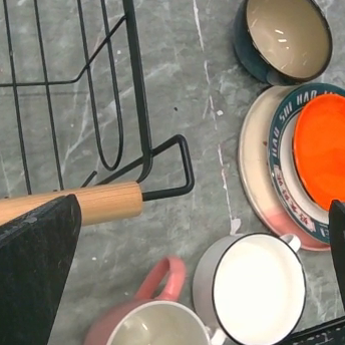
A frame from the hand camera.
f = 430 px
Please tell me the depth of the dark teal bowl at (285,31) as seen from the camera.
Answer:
Around 50.7 cm.
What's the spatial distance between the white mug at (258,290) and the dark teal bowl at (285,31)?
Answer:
Around 30.3 cm.
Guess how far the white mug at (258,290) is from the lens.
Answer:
Around 42.5 cm.
